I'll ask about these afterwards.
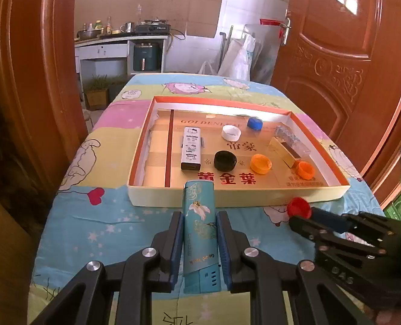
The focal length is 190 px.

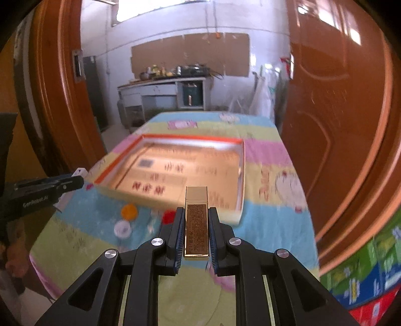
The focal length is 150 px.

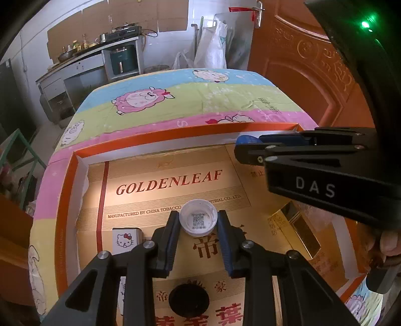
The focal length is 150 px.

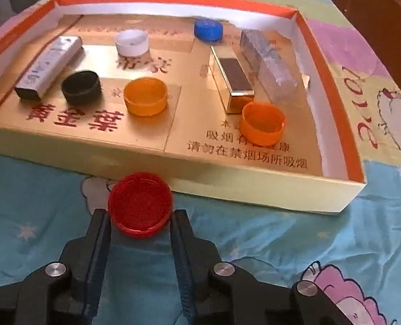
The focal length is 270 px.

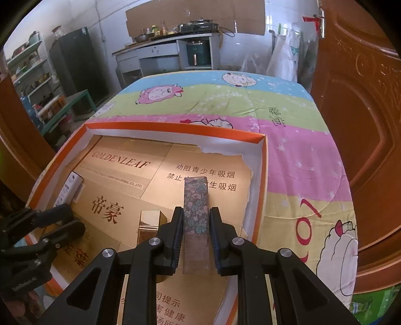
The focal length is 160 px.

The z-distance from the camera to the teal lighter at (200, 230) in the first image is 4.3 inches.
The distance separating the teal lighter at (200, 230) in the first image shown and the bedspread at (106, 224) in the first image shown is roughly 4.3 inches.
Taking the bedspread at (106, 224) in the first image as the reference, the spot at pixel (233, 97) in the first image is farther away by 11.9 inches.
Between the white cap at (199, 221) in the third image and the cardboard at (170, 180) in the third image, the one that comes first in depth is the white cap.
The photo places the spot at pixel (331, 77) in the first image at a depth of 22.8 inches.
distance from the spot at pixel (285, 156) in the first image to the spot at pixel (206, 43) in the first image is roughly 78.7 inches
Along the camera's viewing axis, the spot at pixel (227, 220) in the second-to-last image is 5.5 inches out.
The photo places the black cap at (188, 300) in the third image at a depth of 3.3 inches.
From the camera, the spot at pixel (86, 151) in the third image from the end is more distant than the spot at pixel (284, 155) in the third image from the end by 2.4 inches.
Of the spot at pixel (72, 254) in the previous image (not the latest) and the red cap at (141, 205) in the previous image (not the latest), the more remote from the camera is the red cap at (141, 205) in the previous image (not the latest).
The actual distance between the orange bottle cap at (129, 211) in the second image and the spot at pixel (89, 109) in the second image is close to 12.6 inches.
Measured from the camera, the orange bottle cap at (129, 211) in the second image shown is 9.8 inches away.
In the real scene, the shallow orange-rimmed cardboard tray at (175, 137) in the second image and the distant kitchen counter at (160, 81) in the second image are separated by 59.3 inches, point to point.
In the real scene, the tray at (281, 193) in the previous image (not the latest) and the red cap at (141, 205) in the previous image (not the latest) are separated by 2.7 inches, point to point.
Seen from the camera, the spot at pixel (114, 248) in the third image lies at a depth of 3.9 inches.
